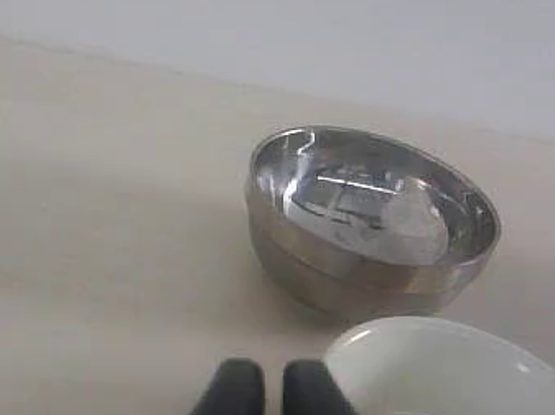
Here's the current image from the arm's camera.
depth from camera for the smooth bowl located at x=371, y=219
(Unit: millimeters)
457 millimeters
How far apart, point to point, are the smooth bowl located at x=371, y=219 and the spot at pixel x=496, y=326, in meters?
0.094 meters
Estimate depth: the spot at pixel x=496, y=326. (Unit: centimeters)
45.8 centimeters
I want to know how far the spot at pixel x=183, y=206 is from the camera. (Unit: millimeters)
500 millimeters
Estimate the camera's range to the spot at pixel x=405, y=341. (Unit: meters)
0.363 meters
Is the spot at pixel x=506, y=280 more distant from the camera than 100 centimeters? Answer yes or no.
no
